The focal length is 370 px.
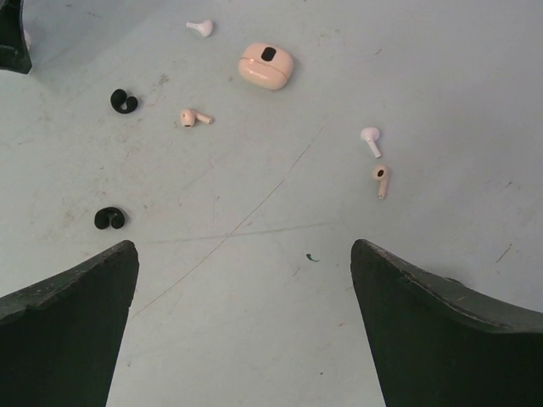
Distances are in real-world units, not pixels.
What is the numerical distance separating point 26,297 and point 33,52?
401mm

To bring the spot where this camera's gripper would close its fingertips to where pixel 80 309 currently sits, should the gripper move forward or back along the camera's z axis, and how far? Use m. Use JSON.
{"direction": "back", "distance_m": 0.054}

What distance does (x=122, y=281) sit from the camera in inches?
5.04

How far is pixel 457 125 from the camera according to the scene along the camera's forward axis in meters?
0.388

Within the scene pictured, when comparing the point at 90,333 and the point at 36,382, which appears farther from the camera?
the point at 90,333

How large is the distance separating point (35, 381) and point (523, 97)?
0.480 metres

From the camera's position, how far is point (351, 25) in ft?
1.363

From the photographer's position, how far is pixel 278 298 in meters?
0.326

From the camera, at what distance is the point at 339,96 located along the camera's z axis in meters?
0.388

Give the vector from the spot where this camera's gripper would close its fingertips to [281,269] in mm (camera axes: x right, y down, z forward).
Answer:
(20, 42, 185)

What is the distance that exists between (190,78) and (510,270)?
1.189 ft

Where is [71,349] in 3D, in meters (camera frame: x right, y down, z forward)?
(-0.052, 0.038, 0.090)

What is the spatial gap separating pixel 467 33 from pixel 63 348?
486 millimetres

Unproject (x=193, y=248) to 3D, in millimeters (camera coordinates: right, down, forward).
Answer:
(-73, 41, 333)

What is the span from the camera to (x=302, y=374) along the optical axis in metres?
0.310

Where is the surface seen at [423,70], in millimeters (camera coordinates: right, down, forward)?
(163, -143, 404)

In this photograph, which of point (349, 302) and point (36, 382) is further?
point (349, 302)

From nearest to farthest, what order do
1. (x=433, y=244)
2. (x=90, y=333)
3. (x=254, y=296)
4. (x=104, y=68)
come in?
(x=90, y=333) < (x=254, y=296) < (x=433, y=244) < (x=104, y=68)

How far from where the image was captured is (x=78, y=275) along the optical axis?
102 mm

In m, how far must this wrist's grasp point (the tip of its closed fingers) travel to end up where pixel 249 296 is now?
0.187

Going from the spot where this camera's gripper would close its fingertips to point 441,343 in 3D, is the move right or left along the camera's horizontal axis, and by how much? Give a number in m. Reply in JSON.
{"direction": "right", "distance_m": 0.050}

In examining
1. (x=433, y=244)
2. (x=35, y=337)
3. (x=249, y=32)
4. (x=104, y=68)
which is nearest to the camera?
(x=35, y=337)

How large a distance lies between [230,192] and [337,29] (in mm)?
224

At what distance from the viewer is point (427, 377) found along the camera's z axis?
3.54 inches

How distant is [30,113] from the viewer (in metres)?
0.358

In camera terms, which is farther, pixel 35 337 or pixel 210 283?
pixel 210 283

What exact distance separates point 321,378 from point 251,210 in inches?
6.22
